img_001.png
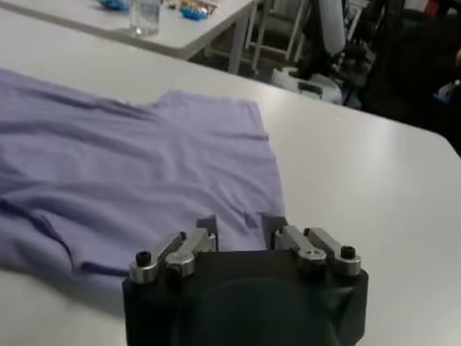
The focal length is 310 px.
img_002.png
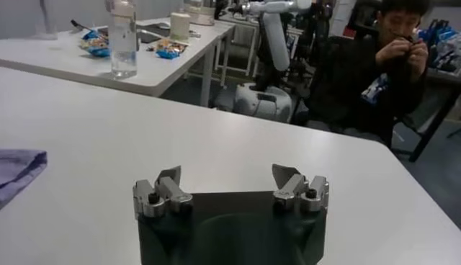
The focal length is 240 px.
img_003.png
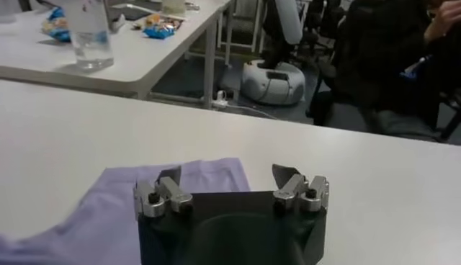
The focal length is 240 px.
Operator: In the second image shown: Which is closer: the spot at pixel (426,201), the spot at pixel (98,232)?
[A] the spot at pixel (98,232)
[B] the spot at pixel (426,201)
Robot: [A]
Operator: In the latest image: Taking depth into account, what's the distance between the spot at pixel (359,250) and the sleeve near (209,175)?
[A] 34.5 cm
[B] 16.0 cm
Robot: [B]
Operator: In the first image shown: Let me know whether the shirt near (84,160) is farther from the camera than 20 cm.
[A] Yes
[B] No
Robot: [A]
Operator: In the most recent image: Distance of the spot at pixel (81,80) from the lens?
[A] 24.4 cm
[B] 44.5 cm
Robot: [B]
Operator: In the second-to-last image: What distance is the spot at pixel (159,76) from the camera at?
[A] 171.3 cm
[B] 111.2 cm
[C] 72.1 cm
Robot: [C]
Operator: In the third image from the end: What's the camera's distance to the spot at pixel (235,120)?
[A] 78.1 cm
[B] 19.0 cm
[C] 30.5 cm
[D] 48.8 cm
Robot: [D]
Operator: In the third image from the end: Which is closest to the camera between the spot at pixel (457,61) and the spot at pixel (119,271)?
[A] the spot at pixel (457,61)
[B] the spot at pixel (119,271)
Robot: [B]
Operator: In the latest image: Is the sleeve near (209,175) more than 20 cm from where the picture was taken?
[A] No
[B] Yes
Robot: [B]
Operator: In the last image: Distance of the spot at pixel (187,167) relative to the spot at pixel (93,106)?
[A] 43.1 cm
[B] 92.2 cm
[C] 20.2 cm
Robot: [C]
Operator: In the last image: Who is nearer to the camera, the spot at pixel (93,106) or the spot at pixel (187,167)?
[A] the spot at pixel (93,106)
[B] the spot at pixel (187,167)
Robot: [B]
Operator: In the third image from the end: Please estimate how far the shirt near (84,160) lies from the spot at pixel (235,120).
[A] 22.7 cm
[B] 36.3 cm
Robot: [A]
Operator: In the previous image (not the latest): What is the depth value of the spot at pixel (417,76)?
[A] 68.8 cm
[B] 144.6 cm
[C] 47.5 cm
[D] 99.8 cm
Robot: [D]
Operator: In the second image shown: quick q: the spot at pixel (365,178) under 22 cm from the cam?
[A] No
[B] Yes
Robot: [A]
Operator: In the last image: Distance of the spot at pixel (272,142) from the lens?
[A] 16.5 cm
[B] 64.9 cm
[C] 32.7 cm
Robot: [C]
